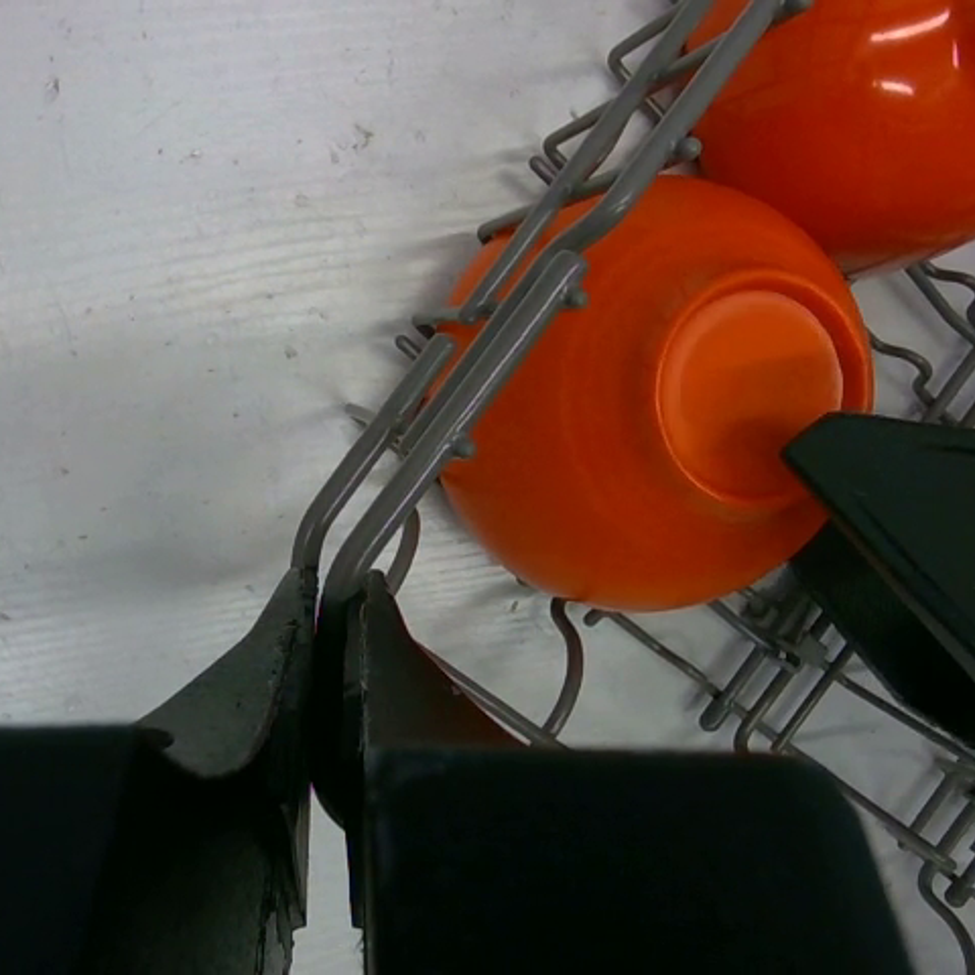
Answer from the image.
Determine if the glossy orange bowl located at (628, 482) sits right or left of the dish rack located at (799, 661) in the picture.
Left
The glossy orange bowl located at (628, 482) stays put while the dish rack located at (799, 661) is moved to it. Is that move closer to the camera or farther from the camera?
Closer
Relative to the photo, should the dish rack located at (799, 661) be pushed down or up so it arrives at the glossy orange bowl located at (628, 482)?
Up
